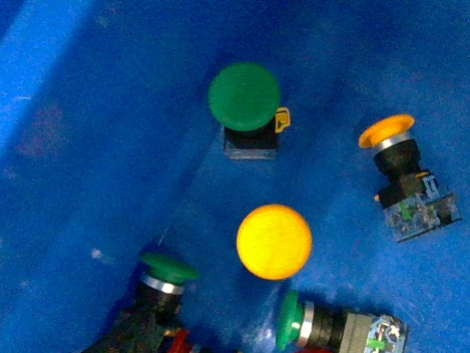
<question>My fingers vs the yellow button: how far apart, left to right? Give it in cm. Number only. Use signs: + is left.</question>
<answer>1.1</answer>
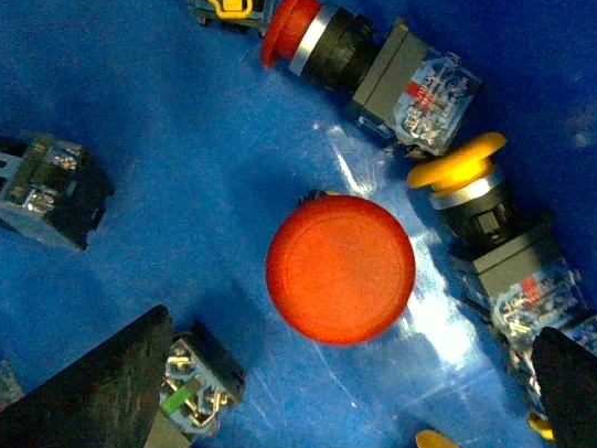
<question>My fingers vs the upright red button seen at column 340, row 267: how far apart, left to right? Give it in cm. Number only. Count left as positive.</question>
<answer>0.2</answer>
